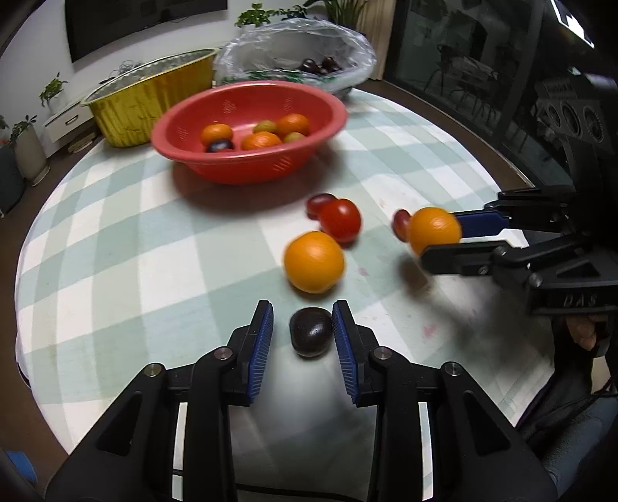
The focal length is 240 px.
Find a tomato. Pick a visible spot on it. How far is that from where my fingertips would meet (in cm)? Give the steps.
Where the fingertips would meet: pixel (301, 309), depth ≈ 13.1 cm
Tomato: pixel (340, 216), depth ≈ 16.4 cm
Forward = object depth - fingertip depth = 16.4 - 13.1 = 3.3 cm
Right of the fingertips ≈ 2.7 cm
Down from the fingertips ≈ -5.6 cm
Total distance = √(forward² + right² + down²) = √(3.3² + 2.7² + (-5.6)²) = 7.0 cm
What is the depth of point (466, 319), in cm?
14.5
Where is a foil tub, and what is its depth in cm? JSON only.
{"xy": [127, 105], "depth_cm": 20.3}
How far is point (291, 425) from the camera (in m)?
0.107
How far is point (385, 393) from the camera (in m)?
0.063
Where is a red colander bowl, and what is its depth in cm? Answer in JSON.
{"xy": [236, 105], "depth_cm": 26.2}
